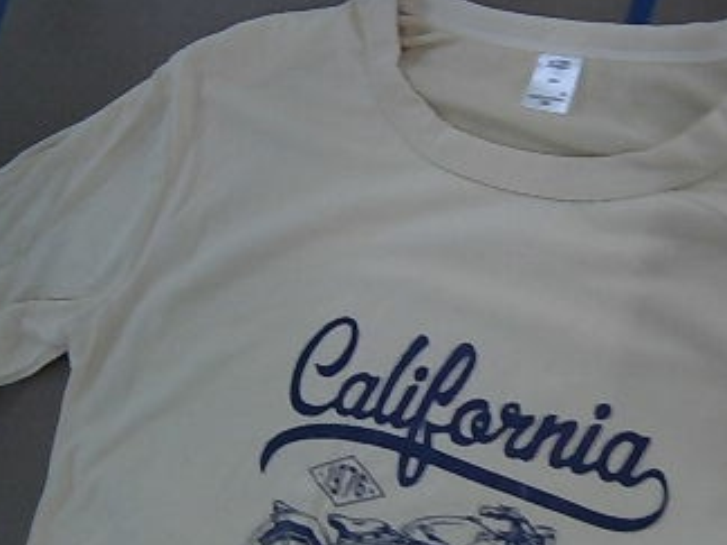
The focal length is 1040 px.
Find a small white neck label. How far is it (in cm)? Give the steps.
Pixel: (557, 72)
Edges: (543, 110), (561, 57)
Size in pixels = sqrt((561 - 543)^2 + (110 - 57)^2) = 56 px
True size: about 2.4 cm
Depth = focal length * true size / size in pixels = 1040 * 2.4 / 56 = 44.6 cm
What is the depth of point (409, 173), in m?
0.46
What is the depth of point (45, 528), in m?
0.52
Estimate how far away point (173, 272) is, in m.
0.51
